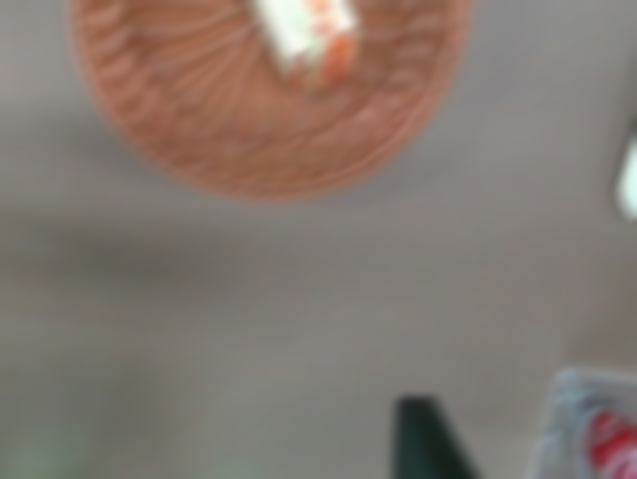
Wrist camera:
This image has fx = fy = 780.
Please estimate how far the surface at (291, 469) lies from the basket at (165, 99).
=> Looks like 373 mm.
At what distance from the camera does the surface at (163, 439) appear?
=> Approximately 738 mm.
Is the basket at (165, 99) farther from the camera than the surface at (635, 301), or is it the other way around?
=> The surface at (635, 301) is the more distant one.
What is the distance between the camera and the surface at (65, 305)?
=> The depth is 685 mm.
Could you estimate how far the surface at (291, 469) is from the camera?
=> It's 757 mm away.
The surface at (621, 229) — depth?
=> It's roughly 692 mm from the lens.
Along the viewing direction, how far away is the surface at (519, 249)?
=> Around 692 mm.
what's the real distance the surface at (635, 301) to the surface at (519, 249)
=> Roughly 114 mm.
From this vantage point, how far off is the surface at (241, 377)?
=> 720 mm.
